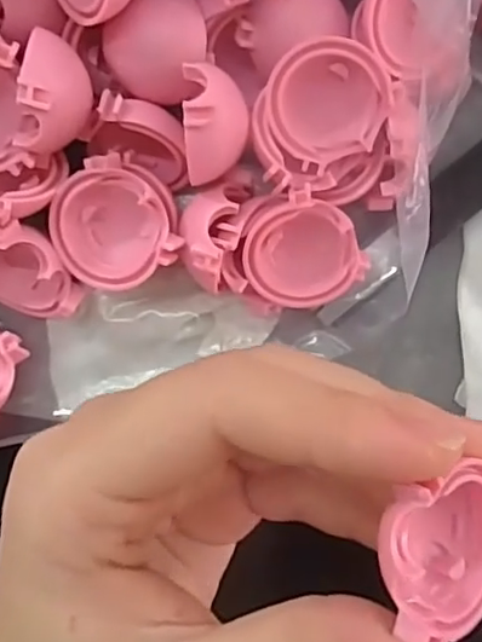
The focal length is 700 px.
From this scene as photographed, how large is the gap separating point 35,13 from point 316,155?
0.247ft

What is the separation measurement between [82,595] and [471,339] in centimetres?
12.0

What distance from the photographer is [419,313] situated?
0.651 feet

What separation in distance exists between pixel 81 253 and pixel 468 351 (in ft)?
0.36

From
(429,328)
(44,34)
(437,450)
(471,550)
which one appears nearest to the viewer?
(437,450)

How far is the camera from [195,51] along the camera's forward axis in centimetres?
16.2

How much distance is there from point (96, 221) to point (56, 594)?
0.09 m

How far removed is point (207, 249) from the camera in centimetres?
16.5

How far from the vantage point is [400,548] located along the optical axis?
0.387 ft

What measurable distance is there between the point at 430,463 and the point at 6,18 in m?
0.14

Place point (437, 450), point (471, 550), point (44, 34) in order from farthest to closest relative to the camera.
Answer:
point (44, 34) → point (471, 550) → point (437, 450)

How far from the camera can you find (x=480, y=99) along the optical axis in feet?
0.62

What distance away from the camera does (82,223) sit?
176 millimetres

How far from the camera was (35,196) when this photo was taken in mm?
168

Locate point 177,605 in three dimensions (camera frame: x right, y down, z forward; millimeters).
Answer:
(-12, 55, 143)

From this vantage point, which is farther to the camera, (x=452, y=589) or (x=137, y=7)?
(x=137, y=7)

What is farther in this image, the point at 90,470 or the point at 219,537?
the point at 219,537

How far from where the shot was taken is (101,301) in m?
0.19

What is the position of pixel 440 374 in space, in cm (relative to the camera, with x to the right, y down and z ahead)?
(5.8, 1.5, 20.0)

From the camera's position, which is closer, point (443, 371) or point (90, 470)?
point (90, 470)

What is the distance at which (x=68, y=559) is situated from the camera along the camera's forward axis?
130 millimetres

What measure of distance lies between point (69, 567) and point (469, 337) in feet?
0.40

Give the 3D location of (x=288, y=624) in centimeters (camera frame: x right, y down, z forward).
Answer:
(0.9, 5.3, 12.9)
